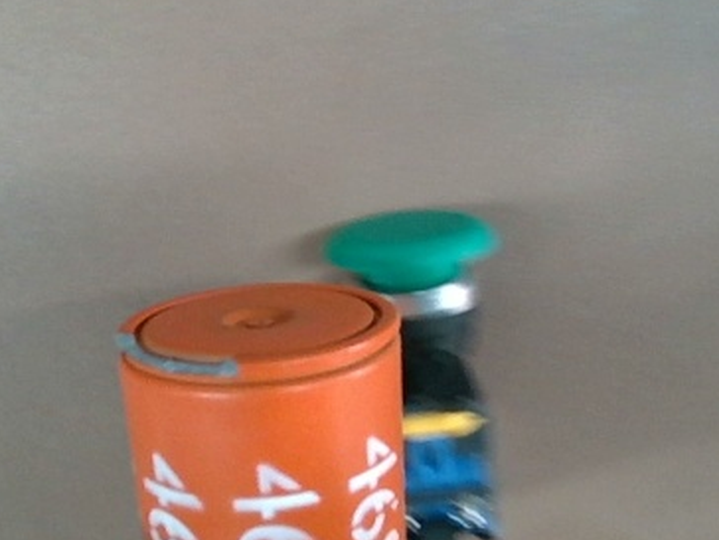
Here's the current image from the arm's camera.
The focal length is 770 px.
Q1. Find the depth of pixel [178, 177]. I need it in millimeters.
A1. ~187 millimeters

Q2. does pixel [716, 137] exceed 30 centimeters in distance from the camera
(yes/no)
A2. no

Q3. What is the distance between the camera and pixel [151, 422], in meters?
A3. ~0.109 meters

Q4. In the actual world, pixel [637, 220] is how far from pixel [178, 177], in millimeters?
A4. ~116 millimeters

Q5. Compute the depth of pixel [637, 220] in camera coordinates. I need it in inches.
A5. ~7.8 inches

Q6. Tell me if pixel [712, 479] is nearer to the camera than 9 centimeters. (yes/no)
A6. no

